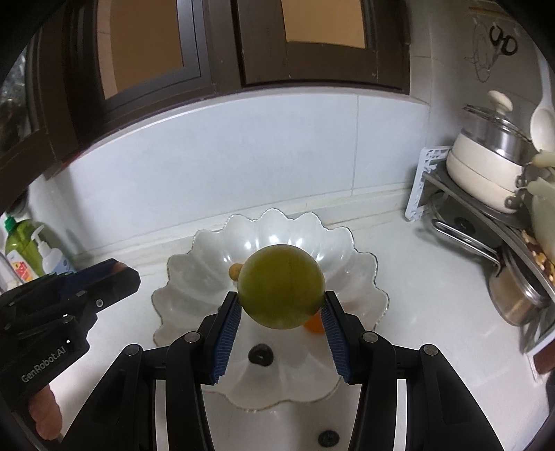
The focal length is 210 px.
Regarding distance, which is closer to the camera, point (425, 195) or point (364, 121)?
point (364, 121)

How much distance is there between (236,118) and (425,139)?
0.381 m

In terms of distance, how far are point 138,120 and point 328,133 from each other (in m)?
0.319

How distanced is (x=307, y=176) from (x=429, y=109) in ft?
1.007

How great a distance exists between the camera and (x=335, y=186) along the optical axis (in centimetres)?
38.1

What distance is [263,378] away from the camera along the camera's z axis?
20.6cm

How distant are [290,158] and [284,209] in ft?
0.313

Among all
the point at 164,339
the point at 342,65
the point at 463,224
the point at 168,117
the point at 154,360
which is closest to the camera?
the point at 154,360

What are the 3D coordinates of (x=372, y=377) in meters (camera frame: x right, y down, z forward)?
(0.030, 0.045, 0.054)

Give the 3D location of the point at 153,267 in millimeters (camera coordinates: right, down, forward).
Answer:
(-251, 57, 365)

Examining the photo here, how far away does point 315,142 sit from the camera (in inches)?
12.47

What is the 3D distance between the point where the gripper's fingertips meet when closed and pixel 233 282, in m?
0.202

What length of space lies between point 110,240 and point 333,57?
0.548m

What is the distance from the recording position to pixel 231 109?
0.255 meters

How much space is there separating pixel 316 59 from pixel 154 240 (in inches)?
17.49

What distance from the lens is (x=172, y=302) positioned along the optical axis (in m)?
0.249

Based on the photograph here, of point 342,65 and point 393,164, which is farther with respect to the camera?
point 393,164

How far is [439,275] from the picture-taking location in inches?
11.56

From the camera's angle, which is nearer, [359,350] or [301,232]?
[359,350]

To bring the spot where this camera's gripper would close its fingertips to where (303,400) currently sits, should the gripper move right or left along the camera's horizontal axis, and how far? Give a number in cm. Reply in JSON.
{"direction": "right", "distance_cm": 1.8}

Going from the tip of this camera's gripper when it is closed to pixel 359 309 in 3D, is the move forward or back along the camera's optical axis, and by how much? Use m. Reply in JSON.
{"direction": "forward", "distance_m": 0.102}

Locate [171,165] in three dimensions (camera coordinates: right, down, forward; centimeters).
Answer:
(-16.7, -11.2, 28.4)

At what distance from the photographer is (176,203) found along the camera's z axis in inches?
12.94

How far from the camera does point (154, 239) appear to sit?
357 mm

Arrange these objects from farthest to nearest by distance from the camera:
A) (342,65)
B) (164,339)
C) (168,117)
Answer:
(342,65) → (168,117) → (164,339)

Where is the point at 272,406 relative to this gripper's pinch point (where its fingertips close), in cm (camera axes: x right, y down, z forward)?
(-0.8, 10.9, 1.5)

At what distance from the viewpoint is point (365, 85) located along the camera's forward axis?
315 millimetres
